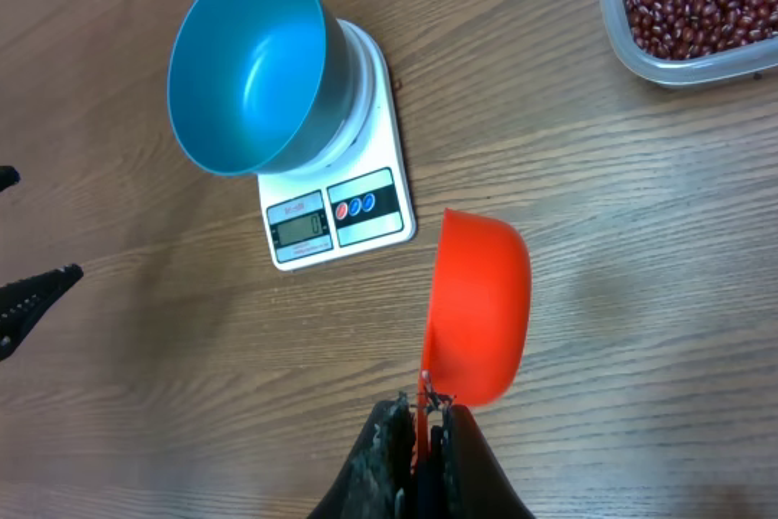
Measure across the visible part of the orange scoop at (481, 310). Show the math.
Real span: about 2.7 cm
Endpoints: (429, 303), (528, 318)
Span in the image = sqrt((528 - 429)^2 + (318 - 303)^2) = 100 px
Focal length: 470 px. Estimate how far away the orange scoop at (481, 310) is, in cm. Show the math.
Distance = focal length * real span / span in the image = 470 * 2.7 / 100 = 12.7 cm
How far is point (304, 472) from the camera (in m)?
0.44
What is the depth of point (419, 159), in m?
0.40
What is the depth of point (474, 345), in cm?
12.2
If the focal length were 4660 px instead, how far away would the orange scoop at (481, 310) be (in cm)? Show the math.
Distance = focal length * real span / span in the image = 4660 * 2.7 / 100 = 125.8 cm
